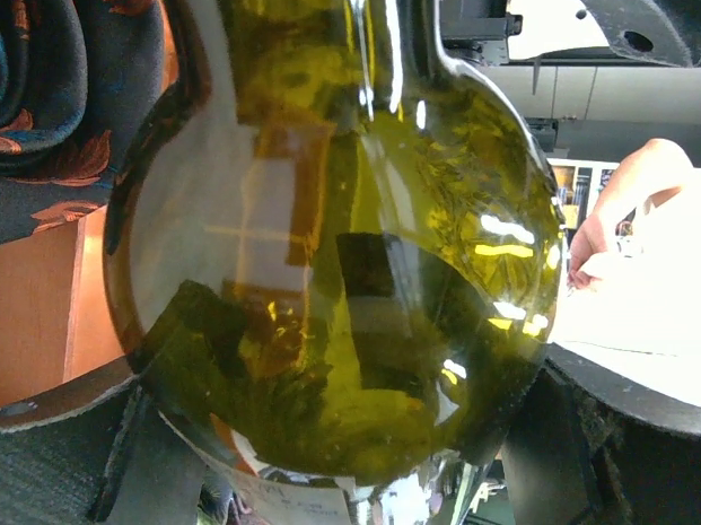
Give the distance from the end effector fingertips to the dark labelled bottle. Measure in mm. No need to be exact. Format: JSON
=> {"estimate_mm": 87}
